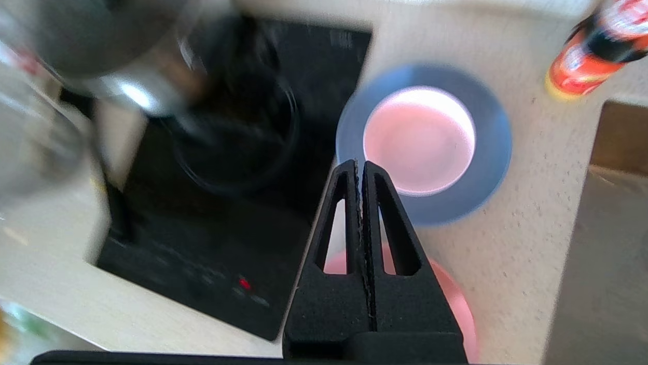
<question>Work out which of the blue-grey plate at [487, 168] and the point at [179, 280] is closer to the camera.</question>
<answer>the blue-grey plate at [487, 168]</answer>
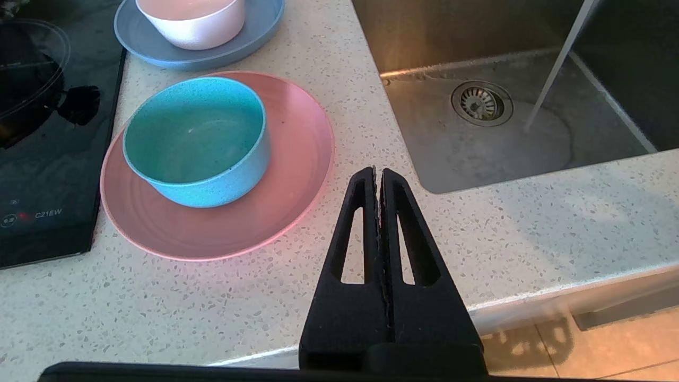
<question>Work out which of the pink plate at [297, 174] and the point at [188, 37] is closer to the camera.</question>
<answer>the pink plate at [297, 174]</answer>
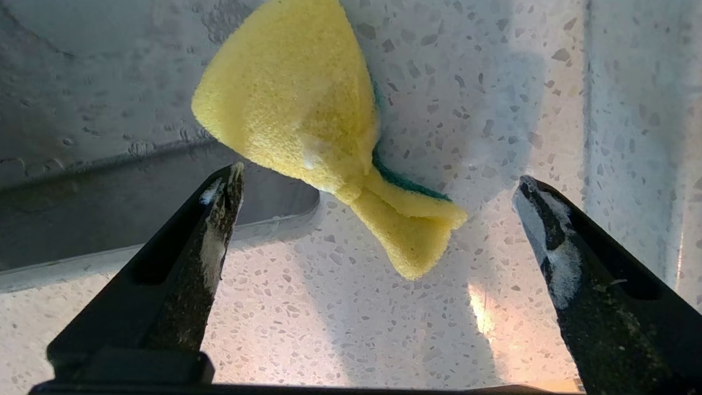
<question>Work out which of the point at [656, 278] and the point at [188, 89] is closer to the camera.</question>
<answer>the point at [656, 278]</answer>
